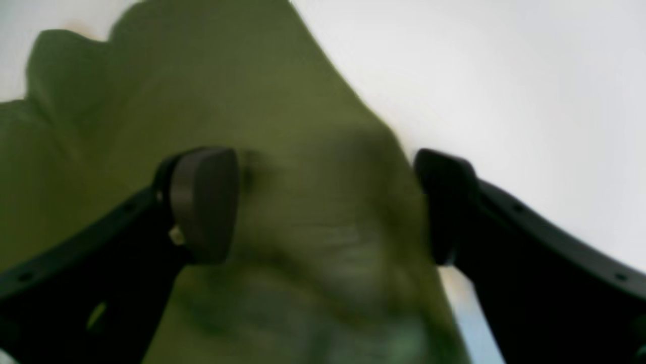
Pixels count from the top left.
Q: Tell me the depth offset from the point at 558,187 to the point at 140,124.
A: approximately 1.0 inches
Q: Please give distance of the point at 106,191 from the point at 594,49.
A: approximately 8.9 inches
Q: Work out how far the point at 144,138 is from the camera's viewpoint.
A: approximately 5.2 inches
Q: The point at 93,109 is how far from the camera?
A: approximately 5.5 inches
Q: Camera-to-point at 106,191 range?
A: approximately 5.3 inches
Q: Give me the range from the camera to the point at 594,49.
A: approximately 4.3 inches
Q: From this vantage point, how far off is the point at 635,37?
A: approximately 4.1 inches
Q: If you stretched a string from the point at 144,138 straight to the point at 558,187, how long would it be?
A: approximately 7.2 inches
